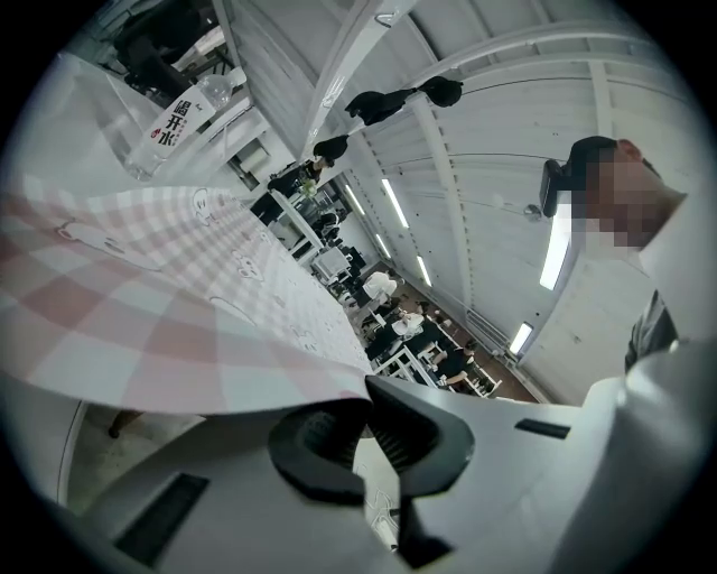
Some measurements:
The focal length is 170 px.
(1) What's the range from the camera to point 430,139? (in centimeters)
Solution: Approximately 189.1 cm
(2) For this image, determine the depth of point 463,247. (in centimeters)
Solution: Approximately 283.0 cm
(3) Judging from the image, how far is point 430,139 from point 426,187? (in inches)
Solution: Approximately 39.8 in
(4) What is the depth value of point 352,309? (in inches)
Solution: Approximately 145.6 in
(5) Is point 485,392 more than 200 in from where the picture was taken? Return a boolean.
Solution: False
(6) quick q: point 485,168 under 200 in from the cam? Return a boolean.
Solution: True
